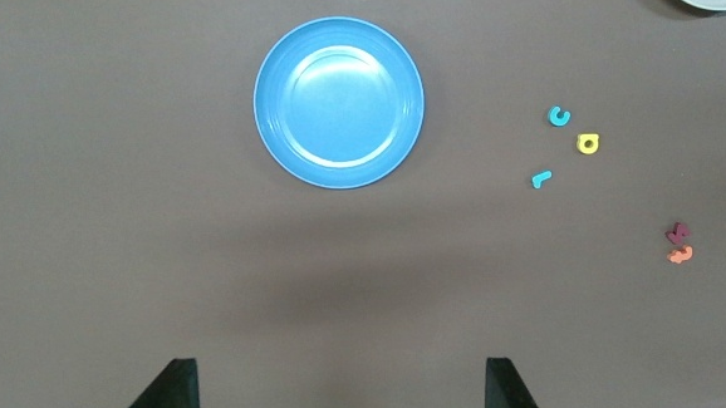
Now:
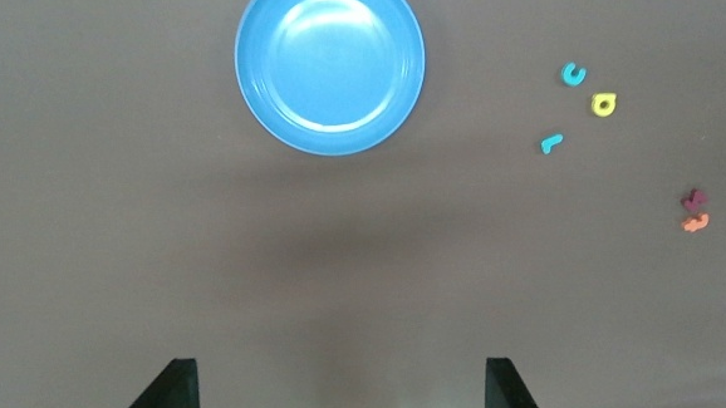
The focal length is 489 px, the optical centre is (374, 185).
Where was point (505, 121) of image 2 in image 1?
[498, 158]
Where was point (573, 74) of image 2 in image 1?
[559, 116]
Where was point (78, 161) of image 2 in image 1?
[105, 193]
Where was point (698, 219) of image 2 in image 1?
[683, 251]
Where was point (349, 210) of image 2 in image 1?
[354, 241]
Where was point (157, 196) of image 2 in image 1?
[176, 226]
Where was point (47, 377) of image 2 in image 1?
[59, 403]
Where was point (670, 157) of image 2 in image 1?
[652, 192]
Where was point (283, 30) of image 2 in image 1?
[296, 77]
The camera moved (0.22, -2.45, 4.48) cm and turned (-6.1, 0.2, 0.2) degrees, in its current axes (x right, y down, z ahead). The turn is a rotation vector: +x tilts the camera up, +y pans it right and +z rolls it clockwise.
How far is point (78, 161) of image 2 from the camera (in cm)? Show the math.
In image 1: (105, 193)
Lens distortion: small
Without the rotation = (105, 193) rotated by (6.1, -0.2, -0.2) degrees = (102, 142)
Shift in x = 102 - 78 = 24 px
Pixels from centre = 102 - 374 = -272 px
Depth = (focal length × move right - pixels from centre × move ahead) / shift = (489 × 0.22 - (-272) × 4.48) / 24 = (107.58 - (-1218.56)) / 24 = 1326.14 / 24 = 55.3 cm
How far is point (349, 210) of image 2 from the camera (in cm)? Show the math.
In image 1: (354, 241)
Lens distortion: small
Without the rotation = (354, 241) rotated by (6.1, -0.2, -0.2) degrees = (353, 189)
Shift in y = 189 - 210 = -21 px
Pixels from centre = 189 - 185 = 4 px
Depth = (focal length × move down - pixels from centre × move ahead) / shift = (489 × (-2.45) - 4 × 4.48) / (-21) = (-1198.05 - 17.92) / (-21) = -1215.97 / (-21) = 57.9 cm
